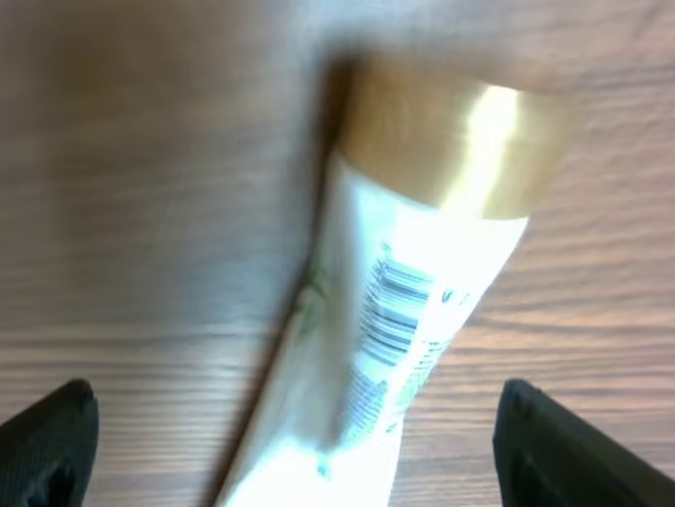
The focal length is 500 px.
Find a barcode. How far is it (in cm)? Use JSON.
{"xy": [400, 285], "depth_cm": 11.4}
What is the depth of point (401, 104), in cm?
10.4
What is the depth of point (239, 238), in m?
0.16
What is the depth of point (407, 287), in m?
0.11
